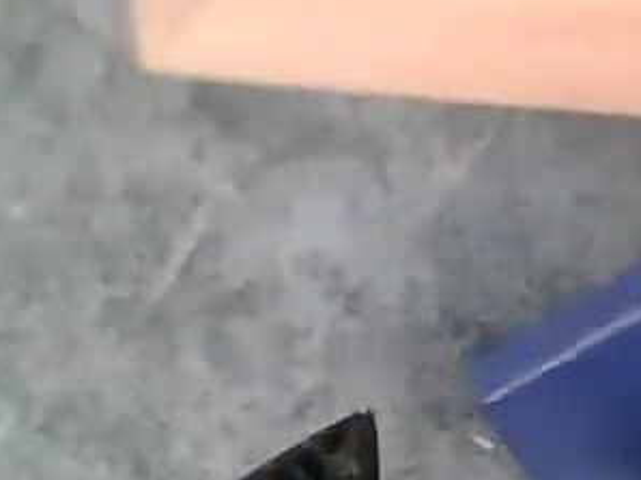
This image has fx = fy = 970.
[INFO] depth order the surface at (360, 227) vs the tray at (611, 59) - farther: surface at (360, 227)
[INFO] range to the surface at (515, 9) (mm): 99
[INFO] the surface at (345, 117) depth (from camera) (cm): 11.2
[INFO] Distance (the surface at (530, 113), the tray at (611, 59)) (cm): 1.4
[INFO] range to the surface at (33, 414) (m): 0.134
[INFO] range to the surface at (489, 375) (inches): 4.6
